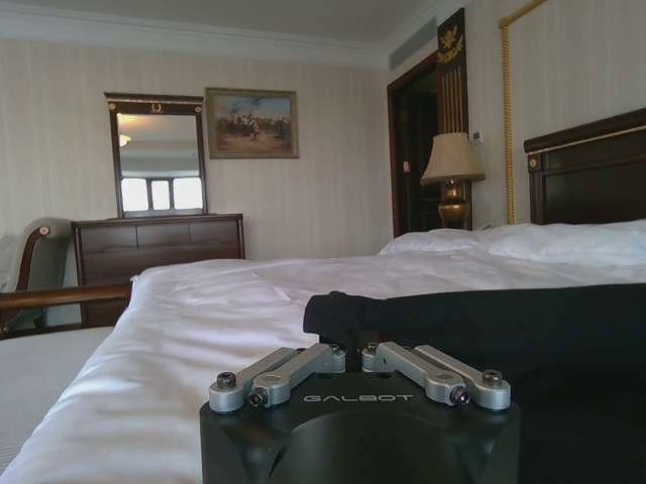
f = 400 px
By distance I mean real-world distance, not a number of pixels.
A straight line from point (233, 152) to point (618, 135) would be 2712 mm long.
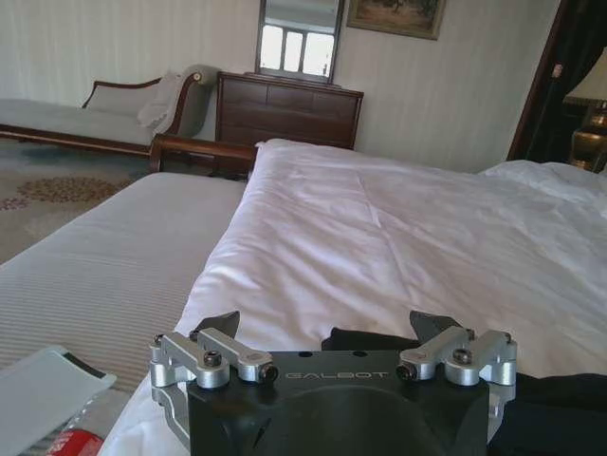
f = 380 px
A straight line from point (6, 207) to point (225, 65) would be 2047 mm long.
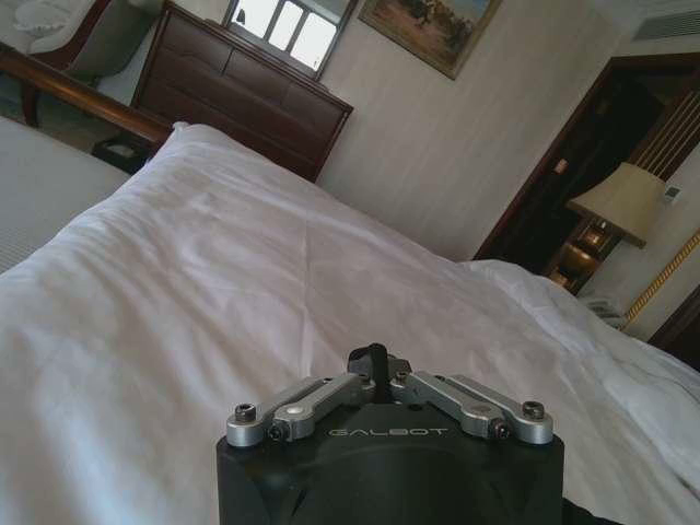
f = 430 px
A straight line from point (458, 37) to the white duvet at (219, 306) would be 3067 mm long.
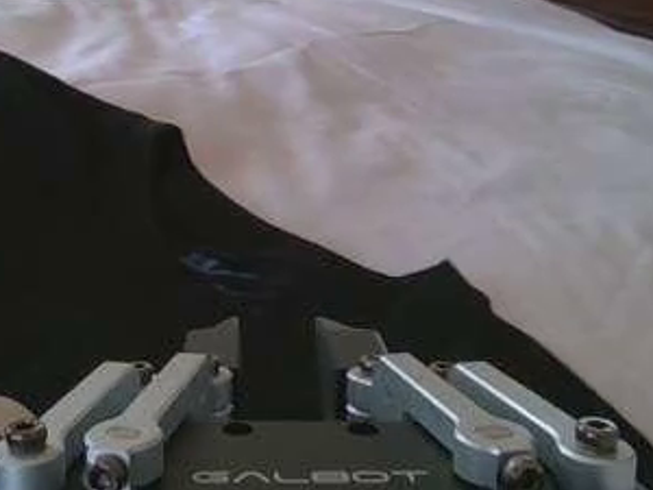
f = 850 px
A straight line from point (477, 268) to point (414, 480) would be 328 mm long.
